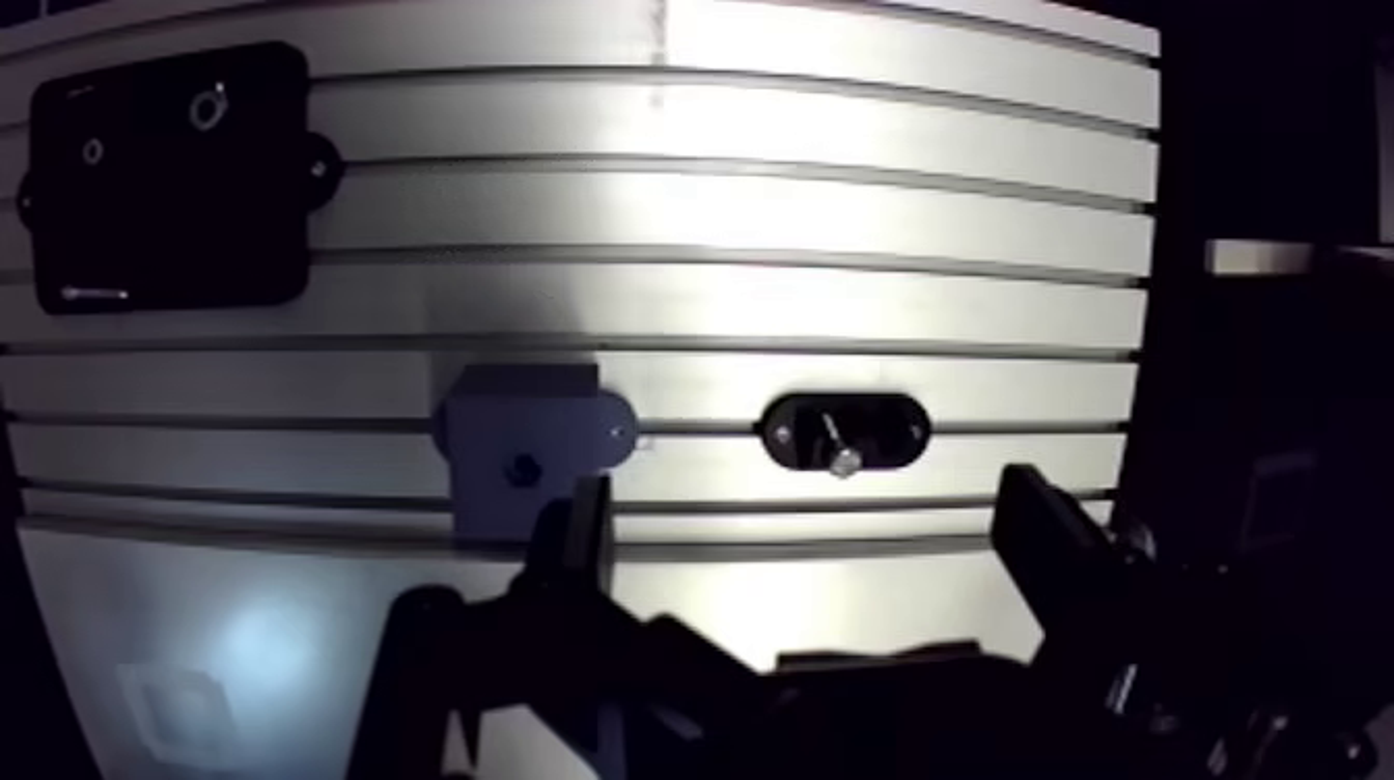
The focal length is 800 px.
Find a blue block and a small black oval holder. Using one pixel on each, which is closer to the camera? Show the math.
Blue block: at (519, 444), depth ≈ 38.5 cm
Small black oval holder: at (897, 428), depth ≈ 44.2 cm
Comparison: 38.5 < 44.2
Closer: blue block
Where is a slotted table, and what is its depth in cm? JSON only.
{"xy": [685, 210], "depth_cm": 42.9}
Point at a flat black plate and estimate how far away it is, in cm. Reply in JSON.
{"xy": [171, 177], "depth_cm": 39.1}
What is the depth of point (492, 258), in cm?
43.4
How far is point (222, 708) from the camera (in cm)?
48.2
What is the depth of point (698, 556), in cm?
47.6
